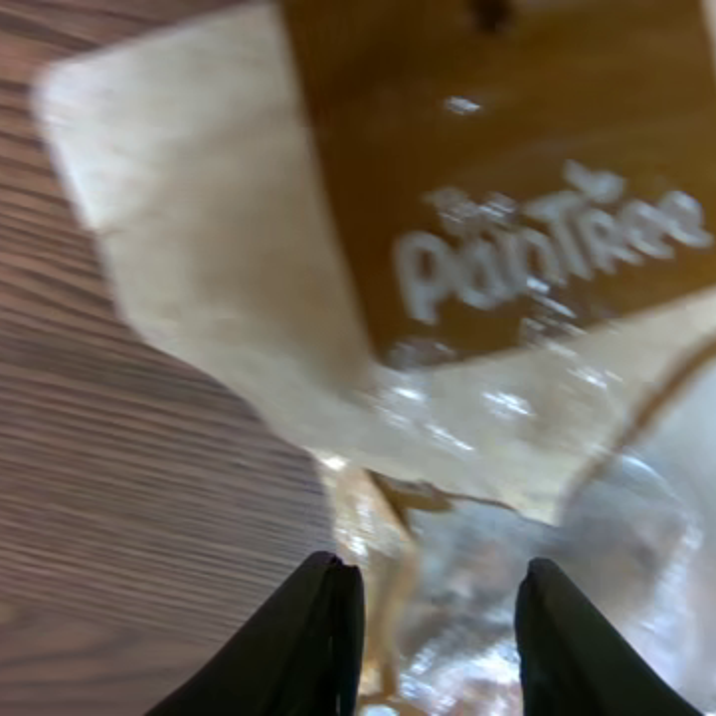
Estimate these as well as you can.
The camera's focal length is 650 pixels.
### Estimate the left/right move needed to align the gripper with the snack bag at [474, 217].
0.9 cm to the right, roughly.

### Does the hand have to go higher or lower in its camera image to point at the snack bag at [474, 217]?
The answer is up.

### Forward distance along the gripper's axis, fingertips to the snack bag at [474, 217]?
6.0 cm forward.

